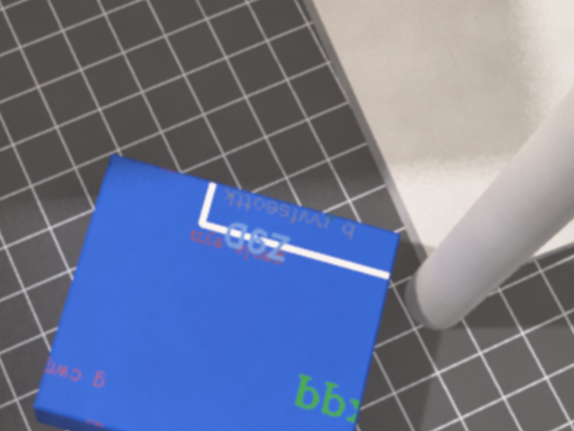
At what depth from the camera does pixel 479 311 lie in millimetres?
440

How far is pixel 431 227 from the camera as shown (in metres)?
0.436

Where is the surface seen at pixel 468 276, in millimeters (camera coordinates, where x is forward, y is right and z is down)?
(380, 47, 16)

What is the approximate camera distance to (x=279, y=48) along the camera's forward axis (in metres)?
0.457

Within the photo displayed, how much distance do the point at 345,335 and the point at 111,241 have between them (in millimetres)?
70

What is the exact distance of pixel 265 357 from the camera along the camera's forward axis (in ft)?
1.307

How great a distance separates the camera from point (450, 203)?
43.9 centimetres

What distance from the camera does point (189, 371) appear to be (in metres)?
0.395

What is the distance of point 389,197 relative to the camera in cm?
44.7

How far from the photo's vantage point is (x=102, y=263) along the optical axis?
40.0 centimetres

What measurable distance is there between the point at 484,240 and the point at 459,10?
12.5cm

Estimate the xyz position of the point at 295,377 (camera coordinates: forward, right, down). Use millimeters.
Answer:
(398, 2, 45)
